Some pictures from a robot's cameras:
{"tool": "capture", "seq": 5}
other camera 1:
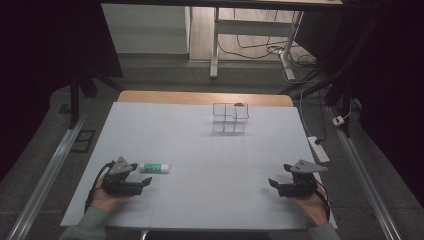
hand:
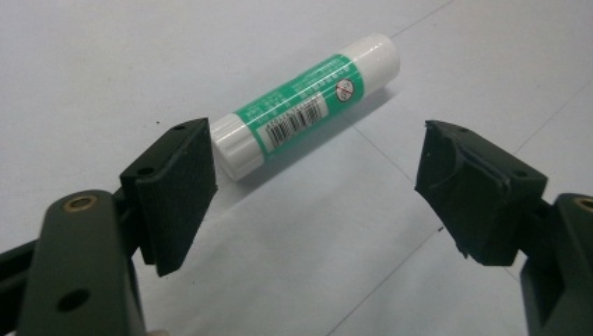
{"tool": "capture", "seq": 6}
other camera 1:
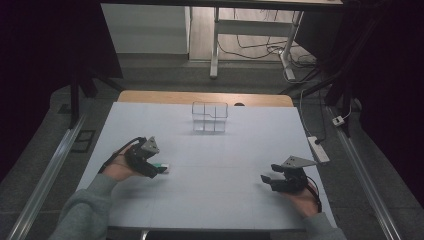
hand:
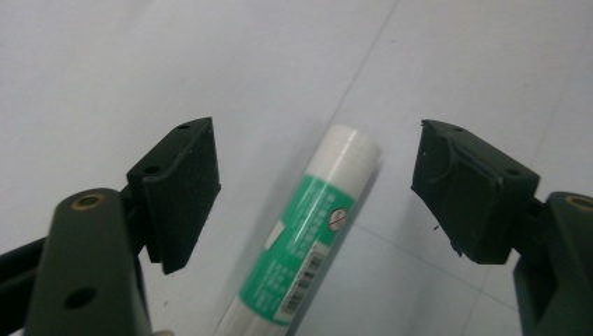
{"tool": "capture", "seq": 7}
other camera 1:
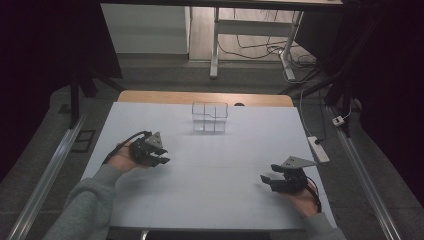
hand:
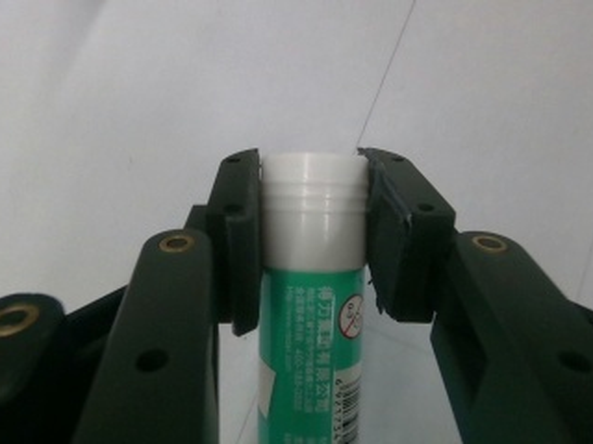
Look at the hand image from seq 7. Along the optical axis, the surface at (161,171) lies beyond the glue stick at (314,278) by 69 millimetres.
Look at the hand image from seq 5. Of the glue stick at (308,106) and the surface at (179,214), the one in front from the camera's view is the surface at (179,214).
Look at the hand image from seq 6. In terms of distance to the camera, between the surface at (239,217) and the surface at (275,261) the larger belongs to the surface at (239,217).
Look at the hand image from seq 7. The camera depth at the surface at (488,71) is 163 millimetres.
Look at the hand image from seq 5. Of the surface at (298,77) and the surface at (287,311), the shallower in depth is the surface at (287,311).
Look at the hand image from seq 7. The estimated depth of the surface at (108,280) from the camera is 156 millimetres.
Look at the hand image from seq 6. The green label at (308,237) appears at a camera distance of 119 millimetres.
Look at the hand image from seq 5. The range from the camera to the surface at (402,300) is 115 millimetres.
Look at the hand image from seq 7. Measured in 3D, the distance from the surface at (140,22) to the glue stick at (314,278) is 151 millimetres.
